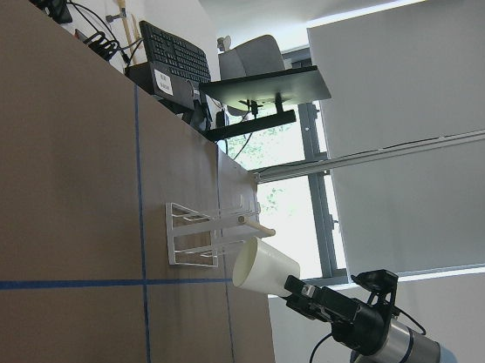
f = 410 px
Can you estimate how wide the white cup @ (263, 269) actually is, in centimeters? Round it. -> Approximately 9 centimeters
Need depth of the white cup @ (263, 269) from the camera. In centimeters, please. Round it. -> Approximately 64 centimeters
